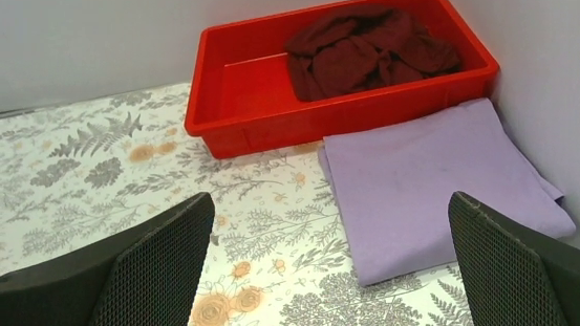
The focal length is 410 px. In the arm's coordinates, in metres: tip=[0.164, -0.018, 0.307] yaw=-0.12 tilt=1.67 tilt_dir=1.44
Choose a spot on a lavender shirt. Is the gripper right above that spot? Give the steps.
Lavender shirt: pixel (438, 180)
Spot straight below the gripper: below the image
Offset right in the image ≈ 0.090 m
Offset up in the image ≈ 0.239 m
Image right, in the arm's axes = (cos(yaw), sin(yaw)) = (cos(-0.12), sin(-0.12)) = (0.993, -0.120)
Image up, in the arm's axes = (-sin(yaw), cos(yaw)) = (0.120, 0.993)
Move = offset right · image right + offset up · image up = 0.090 · (0.993, -0.120) + 0.239 · (0.120, 0.993) = (0.118, 0.227) m
New position = tip + move = (0.164, -0.018) + (0.118, 0.227) = (0.282, 0.209) m
Length of the move = √(0.118² + 0.227²) = 0.256 m
Lined up (within 0.02 m)? 0.256 ≥ 0.02, so no
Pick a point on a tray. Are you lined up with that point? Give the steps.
Tray: pixel (314, 116)
Spot straight below the gripper: below the image
Offset right in the image ≈ -0.063 m
Offset up in the image ≈ 0.345 m
Image right, in the arm's axes = (cos(yaw), sin(yaw)) = (cos(-0.12), sin(-0.12)) = (0.993, -0.120)
Image up, in the arm's axes = (-sin(yaw), cos(yaw)) = (0.120, 0.993)
Move = offset right · image right + offset up · image up = -0.063 · (0.993, -0.120) + 0.345 · (0.120, 0.993) = (-0.021, 0.350) m
New position = tip + move = (0.164, -0.018) + (-0.021, 0.350) = (0.143, 0.332) m
Length of the move = √((-0.021)² + 0.350²) = 0.351 m
Lined up (within 0.02 m)? 0.351 ≥ 0.02, so no
